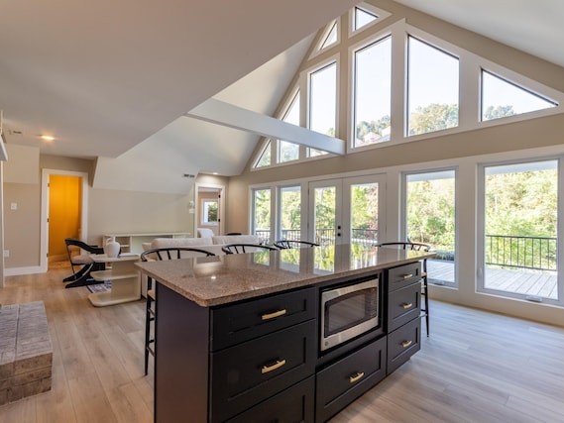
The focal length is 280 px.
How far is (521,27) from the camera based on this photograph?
311cm

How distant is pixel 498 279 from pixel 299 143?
10.9 feet

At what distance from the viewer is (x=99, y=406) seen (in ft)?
5.52

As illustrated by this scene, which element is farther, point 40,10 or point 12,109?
point 12,109

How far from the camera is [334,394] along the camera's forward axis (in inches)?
61.9

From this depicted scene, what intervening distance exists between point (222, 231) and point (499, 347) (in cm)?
676

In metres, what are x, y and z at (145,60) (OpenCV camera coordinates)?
(-1.03, -1.13, 2.08)

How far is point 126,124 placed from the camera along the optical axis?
3486mm

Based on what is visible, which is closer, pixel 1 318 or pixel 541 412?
pixel 541 412

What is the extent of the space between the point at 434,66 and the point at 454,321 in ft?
12.0

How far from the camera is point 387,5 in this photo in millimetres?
4954

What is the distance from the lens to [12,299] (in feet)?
11.8

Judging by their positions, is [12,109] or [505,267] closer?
[12,109]

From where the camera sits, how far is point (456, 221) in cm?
412

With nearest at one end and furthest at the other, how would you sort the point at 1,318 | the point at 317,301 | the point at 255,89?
the point at 317,301 < the point at 1,318 < the point at 255,89

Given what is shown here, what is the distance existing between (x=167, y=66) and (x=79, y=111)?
1.64 meters

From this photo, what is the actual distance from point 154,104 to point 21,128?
2382mm

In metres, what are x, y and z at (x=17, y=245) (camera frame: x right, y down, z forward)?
(-4.92, 0.63, 5.04)

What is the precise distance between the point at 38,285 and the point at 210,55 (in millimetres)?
4704

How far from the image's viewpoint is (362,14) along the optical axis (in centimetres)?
552

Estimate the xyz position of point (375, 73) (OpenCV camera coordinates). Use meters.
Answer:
(1.68, -2.50, 5.25)

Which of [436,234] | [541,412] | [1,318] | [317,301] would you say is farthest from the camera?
[436,234]

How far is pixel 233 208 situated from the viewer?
321 inches
